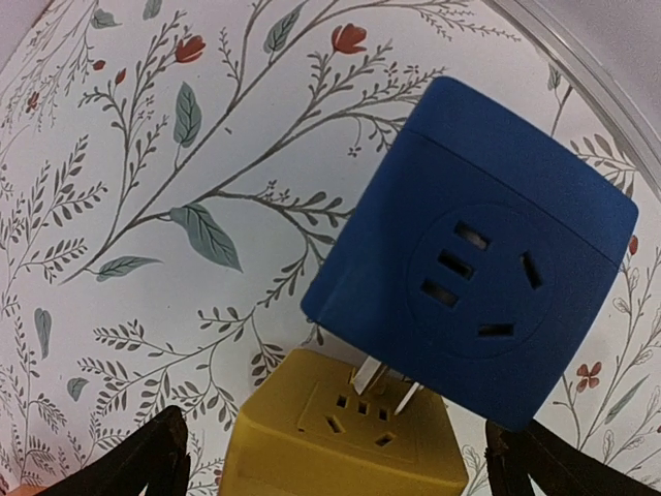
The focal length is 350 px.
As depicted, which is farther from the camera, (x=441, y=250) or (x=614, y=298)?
(x=614, y=298)

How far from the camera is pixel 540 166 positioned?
2.43 inches

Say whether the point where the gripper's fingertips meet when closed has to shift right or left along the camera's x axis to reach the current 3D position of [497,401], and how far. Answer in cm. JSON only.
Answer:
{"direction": "right", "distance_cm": 3.3}

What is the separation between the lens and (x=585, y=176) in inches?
2.36

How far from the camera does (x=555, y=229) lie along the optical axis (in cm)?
6.1

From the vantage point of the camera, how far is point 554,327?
6.1 centimetres

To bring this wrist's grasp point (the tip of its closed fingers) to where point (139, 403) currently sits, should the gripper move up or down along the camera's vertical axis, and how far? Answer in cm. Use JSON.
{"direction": "down", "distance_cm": 2.3}

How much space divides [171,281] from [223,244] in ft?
0.097

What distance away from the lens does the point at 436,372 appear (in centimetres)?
6.5

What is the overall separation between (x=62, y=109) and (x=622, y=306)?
0.975 feet

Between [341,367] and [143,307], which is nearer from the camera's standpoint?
[341,367]

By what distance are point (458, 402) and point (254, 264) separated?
91 millimetres

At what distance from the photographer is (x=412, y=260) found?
0.066m

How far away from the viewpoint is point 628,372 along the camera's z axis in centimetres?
10.9

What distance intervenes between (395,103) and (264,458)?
122mm

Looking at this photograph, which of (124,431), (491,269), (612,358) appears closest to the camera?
(491,269)

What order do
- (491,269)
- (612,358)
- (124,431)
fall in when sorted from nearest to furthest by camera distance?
(491,269)
(612,358)
(124,431)

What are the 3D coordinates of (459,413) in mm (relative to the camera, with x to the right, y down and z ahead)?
(49, 65, 121)

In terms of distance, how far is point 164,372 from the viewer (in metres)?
0.139

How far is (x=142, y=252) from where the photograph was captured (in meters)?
0.140

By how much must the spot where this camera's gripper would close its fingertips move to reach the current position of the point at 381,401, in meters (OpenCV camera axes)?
(0.013, -0.007, 0.004)

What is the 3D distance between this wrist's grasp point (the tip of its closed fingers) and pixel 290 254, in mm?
64

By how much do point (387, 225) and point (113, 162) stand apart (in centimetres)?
14.3

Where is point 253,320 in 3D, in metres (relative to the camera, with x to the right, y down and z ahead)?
(-0.030, 0.029, 0.132)

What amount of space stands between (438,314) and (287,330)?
7.8 centimetres

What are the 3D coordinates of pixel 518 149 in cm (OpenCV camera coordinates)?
(3.8, -2.0, 6.3)

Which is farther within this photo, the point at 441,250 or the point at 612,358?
the point at 612,358
